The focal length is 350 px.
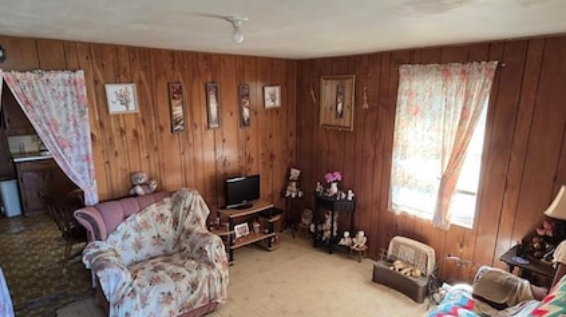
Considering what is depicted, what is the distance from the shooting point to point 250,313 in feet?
9.74

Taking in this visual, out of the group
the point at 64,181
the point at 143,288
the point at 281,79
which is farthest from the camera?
the point at 64,181

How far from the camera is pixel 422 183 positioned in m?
3.49

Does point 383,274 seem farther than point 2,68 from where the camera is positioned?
Yes

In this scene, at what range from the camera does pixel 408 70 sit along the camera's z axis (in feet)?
11.3

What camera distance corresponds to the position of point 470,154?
126 inches

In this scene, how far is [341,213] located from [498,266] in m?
1.72

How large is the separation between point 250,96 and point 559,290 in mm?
3355

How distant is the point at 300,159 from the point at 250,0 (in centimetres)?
325

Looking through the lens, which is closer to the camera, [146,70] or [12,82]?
[12,82]

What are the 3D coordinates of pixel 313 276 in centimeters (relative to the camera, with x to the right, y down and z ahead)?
(32, 125, 361)

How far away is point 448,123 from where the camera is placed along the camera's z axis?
321 cm

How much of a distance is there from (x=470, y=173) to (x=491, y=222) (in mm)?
471

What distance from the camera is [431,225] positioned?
3.49 metres

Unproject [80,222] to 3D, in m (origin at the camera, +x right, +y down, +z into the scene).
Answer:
(-1.72, 0.55, 2.92)

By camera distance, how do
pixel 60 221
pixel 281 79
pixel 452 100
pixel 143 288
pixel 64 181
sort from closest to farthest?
1. pixel 143 288
2. pixel 452 100
3. pixel 60 221
4. pixel 281 79
5. pixel 64 181

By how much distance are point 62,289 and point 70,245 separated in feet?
1.93

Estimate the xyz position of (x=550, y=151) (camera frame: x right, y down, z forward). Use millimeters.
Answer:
(2041, -41, 2735)

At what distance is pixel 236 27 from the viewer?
6.78 ft

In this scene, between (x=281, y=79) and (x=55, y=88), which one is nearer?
(x=55, y=88)

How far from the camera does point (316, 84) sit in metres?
4.41

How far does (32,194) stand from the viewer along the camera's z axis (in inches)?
203

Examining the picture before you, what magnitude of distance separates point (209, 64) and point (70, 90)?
4.60 feet
